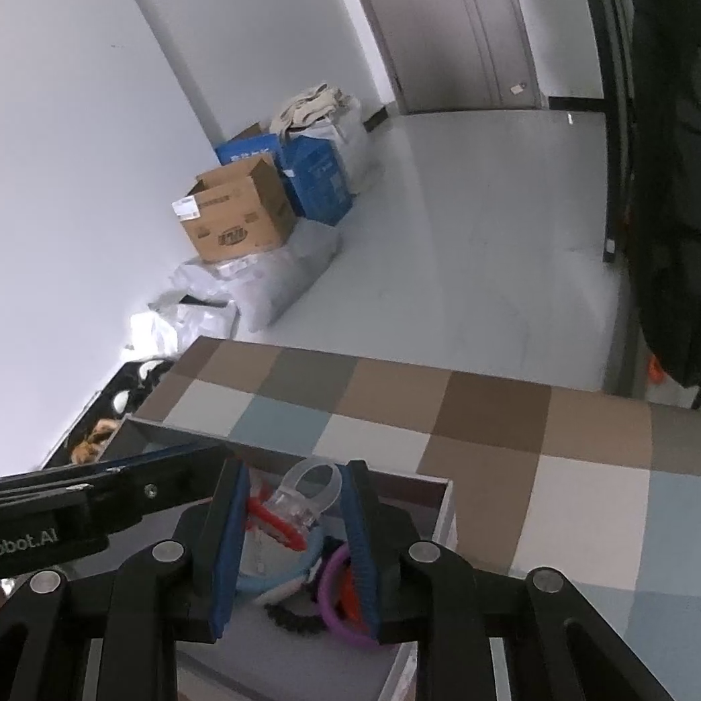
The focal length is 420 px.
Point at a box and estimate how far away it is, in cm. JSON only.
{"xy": [237, 211], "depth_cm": 101.6}
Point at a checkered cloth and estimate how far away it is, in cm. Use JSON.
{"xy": [546, 472], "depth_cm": 17.3}
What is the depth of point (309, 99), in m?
1.17
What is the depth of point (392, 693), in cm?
10.3
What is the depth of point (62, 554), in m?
0.08
